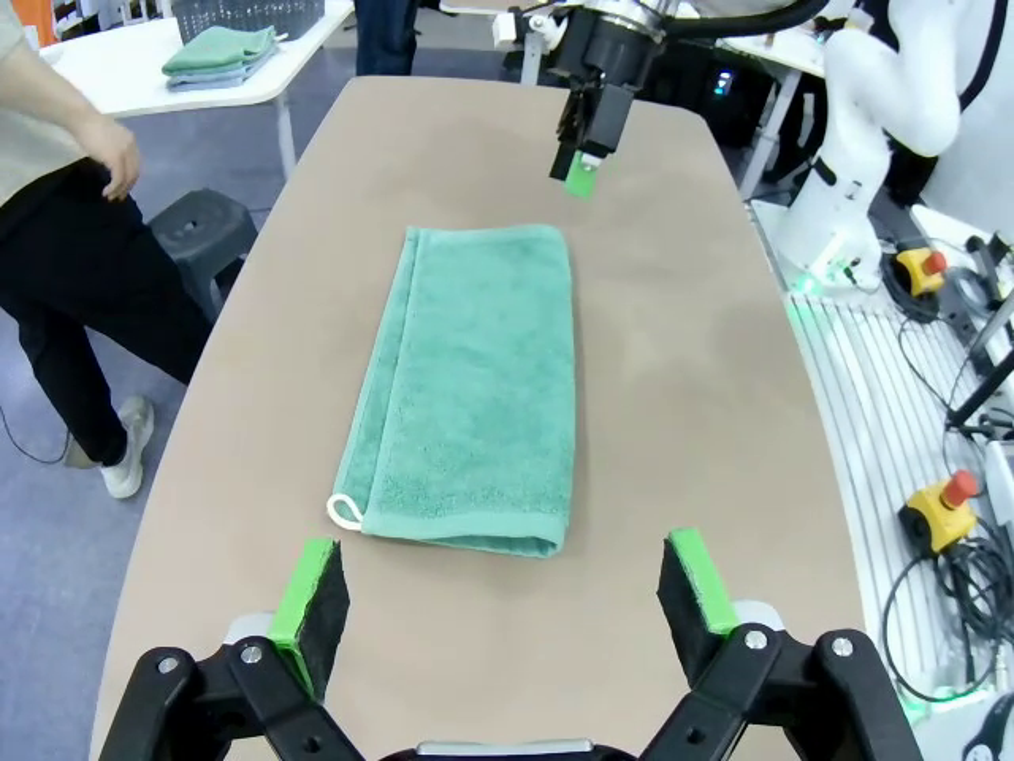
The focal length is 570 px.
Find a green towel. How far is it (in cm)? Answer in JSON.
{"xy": [460, 451], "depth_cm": 44.5}
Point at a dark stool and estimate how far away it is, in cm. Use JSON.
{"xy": [206, 230], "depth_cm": 127.1}
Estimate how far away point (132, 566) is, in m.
0.362
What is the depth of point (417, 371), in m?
0.490
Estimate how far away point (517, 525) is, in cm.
38.8
